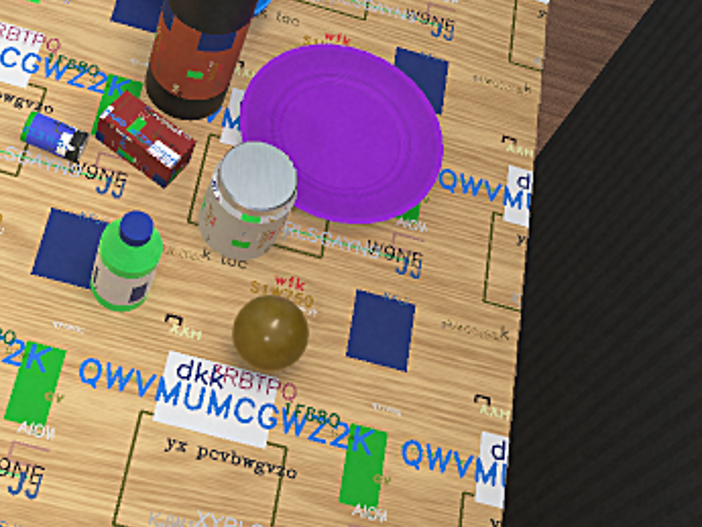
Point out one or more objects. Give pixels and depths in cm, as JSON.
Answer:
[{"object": "plate", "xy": [346, 131], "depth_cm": 143.5}, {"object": "jar", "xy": [247, 200], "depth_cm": 124.5}, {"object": "bottle", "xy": [127, 261], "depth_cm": 119.4}, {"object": "ball", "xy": [271, 332], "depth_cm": 123.1}]

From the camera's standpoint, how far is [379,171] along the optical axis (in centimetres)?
142.3

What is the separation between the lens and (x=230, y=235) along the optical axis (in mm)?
1287

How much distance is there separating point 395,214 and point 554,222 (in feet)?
1.926

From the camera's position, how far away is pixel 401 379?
1.325 metres

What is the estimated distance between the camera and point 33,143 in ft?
4.302

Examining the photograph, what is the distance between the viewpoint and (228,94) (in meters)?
1.420

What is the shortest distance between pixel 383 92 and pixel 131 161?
0.299 meters

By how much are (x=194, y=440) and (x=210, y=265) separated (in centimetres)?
18.3

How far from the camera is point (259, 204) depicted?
124.7cm

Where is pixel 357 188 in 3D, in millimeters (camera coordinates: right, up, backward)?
(6, 80, -1406)

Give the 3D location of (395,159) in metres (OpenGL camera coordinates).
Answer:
(0.048, 0.112, -1.435)

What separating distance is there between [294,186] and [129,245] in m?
0.175

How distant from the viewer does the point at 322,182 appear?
55.03 inches

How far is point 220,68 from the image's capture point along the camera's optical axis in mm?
1317
